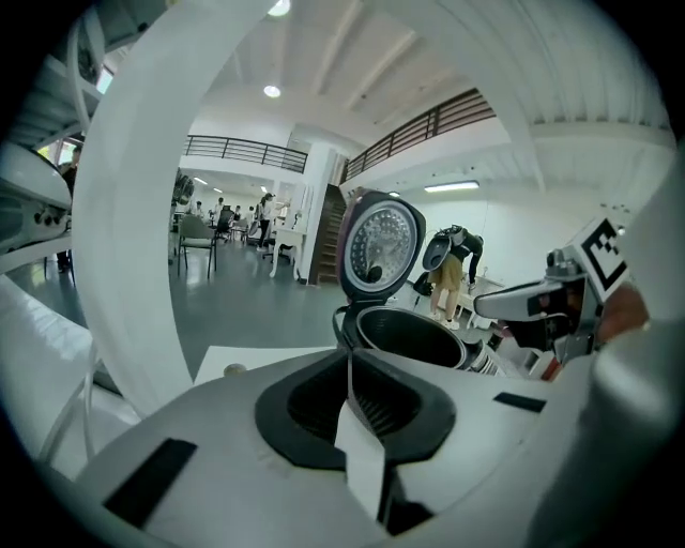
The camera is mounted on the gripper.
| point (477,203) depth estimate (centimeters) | 244.7 |
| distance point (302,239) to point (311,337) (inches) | 60.1 |
